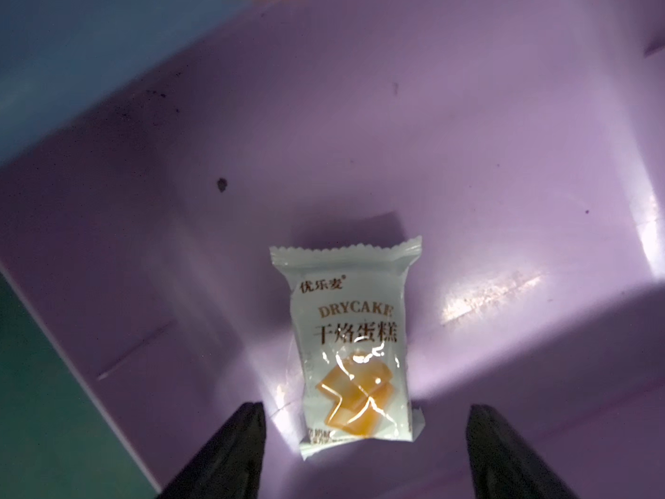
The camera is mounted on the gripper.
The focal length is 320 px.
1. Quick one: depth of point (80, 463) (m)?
0.167
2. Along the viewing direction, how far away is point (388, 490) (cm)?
14.4
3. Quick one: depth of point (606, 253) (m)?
0.110
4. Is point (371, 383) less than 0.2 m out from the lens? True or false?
True.
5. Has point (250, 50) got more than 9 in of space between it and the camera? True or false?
False.
